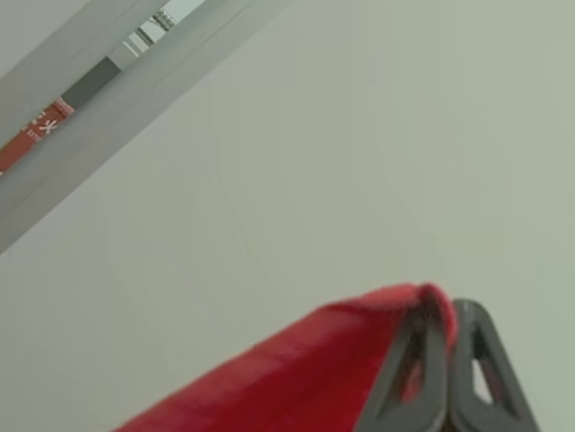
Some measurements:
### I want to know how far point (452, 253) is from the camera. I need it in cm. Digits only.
68.6

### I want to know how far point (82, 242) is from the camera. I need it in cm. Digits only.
53.3

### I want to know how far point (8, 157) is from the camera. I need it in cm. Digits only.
49.3

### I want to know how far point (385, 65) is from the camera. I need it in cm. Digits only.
57.7

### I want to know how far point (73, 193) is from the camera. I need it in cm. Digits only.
51.7

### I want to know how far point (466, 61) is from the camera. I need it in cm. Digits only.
60.6

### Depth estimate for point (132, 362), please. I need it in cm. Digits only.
58.3

